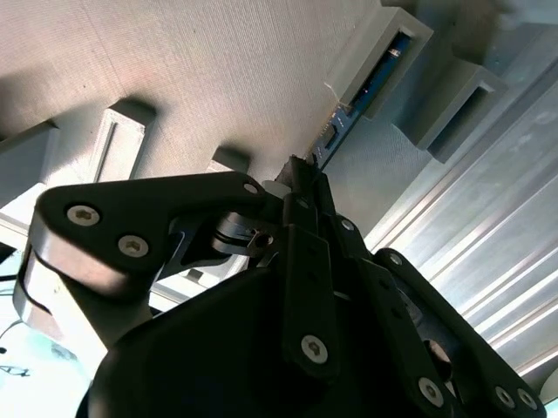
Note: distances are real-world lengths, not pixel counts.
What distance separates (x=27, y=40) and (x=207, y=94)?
0.07 metres

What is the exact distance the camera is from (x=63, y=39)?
0.14 meters

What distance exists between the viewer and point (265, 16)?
132 millimetres

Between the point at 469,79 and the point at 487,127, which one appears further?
the point at 487,127

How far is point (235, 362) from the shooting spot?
0.06 meters

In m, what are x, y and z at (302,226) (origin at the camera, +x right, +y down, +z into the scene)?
(0.008, 0.006, 0.109)

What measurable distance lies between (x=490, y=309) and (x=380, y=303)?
0.578 feet

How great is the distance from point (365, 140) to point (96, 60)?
0.393 ft

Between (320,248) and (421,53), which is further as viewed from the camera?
(421,53)

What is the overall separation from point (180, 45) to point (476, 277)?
0.662 feet

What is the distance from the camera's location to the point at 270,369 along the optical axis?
66 mm

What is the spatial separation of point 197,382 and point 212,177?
69 mm

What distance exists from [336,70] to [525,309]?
0.644 feet

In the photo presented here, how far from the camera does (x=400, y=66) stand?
0.386ft

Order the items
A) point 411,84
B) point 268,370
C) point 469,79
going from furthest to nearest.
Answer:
point 411,84 > point 469,79 > point 268,370

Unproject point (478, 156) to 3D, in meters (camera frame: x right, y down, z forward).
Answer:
(0.096, -0.024, 0.165)

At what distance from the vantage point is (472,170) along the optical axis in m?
0.17

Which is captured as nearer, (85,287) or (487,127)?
(85,287)

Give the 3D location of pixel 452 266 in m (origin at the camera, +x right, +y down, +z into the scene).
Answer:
(0.102, 0.035, 0.200)

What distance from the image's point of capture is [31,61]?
0.14 metres

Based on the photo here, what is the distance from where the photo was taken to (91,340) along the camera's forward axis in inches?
2.69

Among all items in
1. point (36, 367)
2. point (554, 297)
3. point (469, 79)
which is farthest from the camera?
point (36, 367)

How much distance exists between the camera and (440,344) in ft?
0.33
